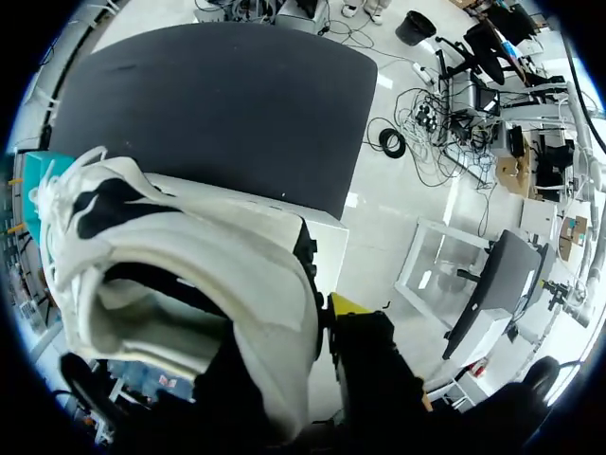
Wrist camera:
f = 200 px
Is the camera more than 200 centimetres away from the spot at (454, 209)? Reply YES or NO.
NO

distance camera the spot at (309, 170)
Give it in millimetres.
365 millimetres

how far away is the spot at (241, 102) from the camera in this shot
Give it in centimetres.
31.9 centimetres

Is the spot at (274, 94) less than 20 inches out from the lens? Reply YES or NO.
YES

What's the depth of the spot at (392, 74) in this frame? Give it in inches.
40.4 inches

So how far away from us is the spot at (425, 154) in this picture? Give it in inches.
46.5 inches

